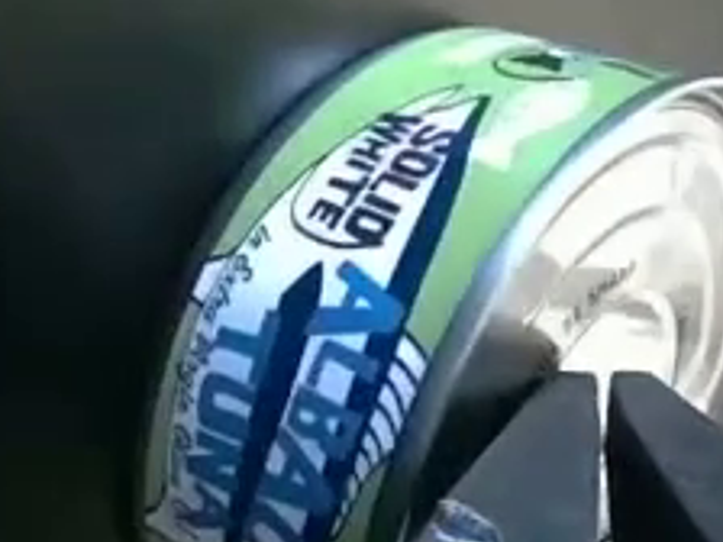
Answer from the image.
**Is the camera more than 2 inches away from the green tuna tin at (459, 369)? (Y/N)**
Y

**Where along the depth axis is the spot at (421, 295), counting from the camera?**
3.6 inches

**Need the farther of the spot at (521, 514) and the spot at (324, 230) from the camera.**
the spot at (324, 230)

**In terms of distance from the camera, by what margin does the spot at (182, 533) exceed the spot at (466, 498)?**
1.1 inches

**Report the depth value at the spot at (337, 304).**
3.7 inches

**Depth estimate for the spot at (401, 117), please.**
4.0 inches

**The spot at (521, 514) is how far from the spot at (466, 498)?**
0.2 inches

